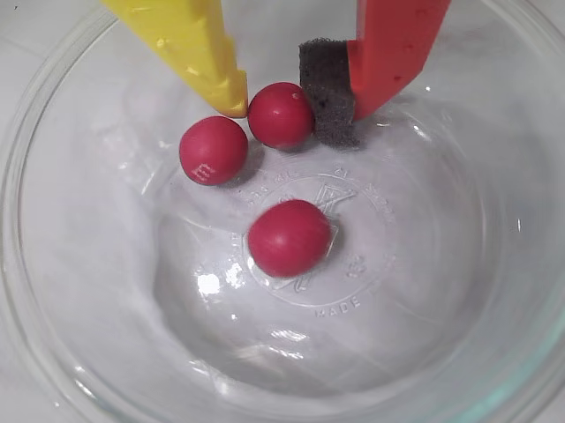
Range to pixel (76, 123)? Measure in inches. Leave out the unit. 4.7
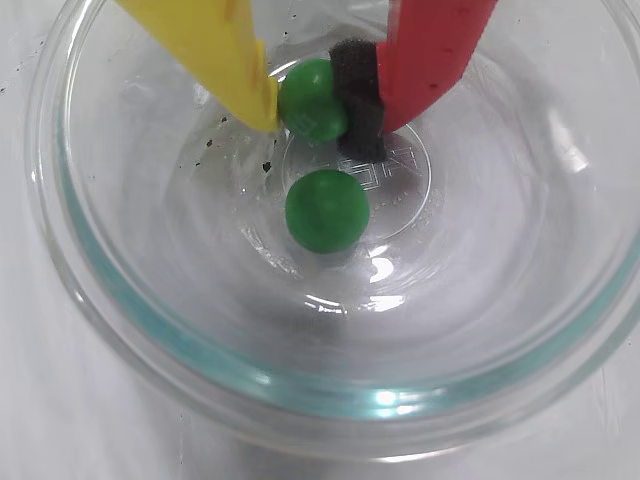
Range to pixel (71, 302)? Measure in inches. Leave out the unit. 4.2
